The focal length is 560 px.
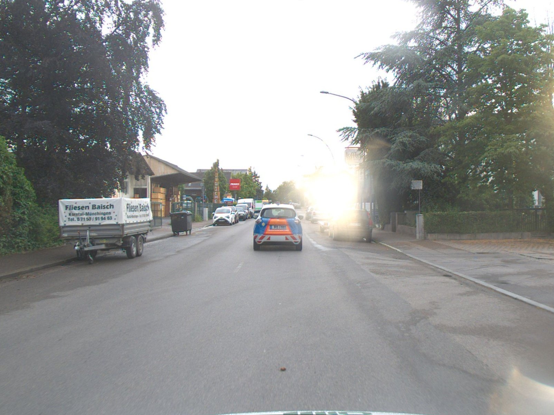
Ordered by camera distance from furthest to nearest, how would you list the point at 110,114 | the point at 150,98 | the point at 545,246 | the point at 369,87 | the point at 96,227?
the point at 369,87 > the point at 150,98 > the point at 110,114 > the point at 545,246 > the point at 96,227

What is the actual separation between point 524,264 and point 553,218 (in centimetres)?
1058

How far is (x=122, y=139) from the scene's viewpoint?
22.6 metres

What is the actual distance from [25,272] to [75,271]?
121cm

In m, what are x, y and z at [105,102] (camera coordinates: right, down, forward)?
(-7.01, -4.08, 23.09)

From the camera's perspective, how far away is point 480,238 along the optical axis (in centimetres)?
2399

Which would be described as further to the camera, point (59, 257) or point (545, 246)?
point (545, 246)

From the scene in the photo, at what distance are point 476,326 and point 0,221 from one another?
14.5 metres

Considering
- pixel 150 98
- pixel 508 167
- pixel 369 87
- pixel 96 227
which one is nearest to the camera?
pixel 96 227

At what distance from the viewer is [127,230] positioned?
54.0 ft

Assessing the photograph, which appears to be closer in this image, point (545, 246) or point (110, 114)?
point (545, 246)

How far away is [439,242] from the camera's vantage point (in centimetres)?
2287

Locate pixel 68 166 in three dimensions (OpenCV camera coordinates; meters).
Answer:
(-8.56, -1.59, 23.33)

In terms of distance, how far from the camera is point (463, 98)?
25.8m

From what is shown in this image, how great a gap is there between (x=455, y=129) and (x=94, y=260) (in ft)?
55.6

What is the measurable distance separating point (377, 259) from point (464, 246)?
213 inches

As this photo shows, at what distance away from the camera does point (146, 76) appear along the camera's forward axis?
2545 centimetres

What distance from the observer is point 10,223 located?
17504 millimetres

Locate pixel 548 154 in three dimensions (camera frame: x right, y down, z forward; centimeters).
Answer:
(1174, -217, 2368)

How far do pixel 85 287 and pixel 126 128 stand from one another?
1261 centimetres

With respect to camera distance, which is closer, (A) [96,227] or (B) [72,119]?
(A) [96,227]

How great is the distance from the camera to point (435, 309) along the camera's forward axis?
28.2ft

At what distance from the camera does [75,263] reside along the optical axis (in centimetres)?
1700
